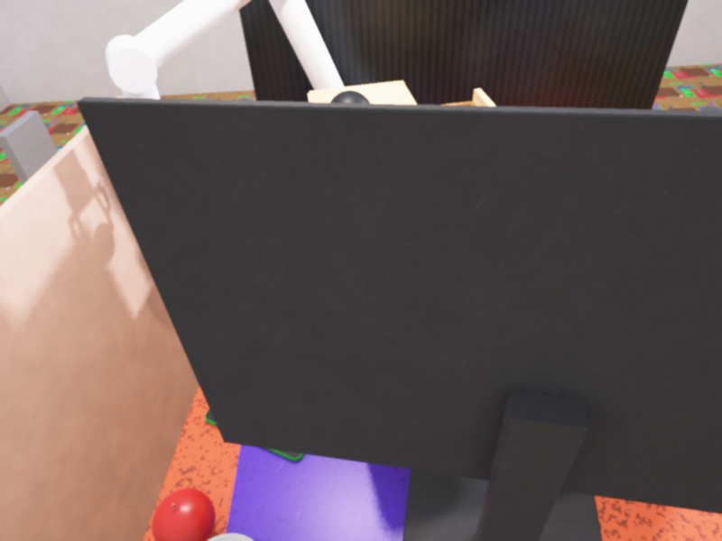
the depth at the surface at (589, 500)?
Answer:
approx. 23.4 in
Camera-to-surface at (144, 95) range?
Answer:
approx. 32.6 in
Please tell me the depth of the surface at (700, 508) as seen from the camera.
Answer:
approx. 18.3 in
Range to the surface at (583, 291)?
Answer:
approx. 12.7 in
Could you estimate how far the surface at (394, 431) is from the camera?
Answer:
approx. 18.5 in
